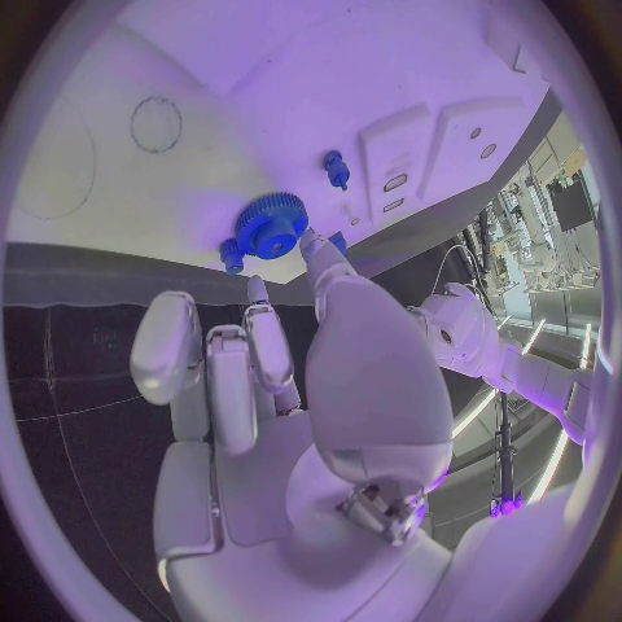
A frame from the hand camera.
How far from the camera would you say the small blue peg located at (337, 170) is? No need to be exact.

Somewhere near 95 mm.

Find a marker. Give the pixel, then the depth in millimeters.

I don't see any marker in this image.

Given 66 mm, is point (299, 224) nearer the camera than that?

No.

The gear located at (271, 226) — depth? No need to be exact.

121 mm from the camera.

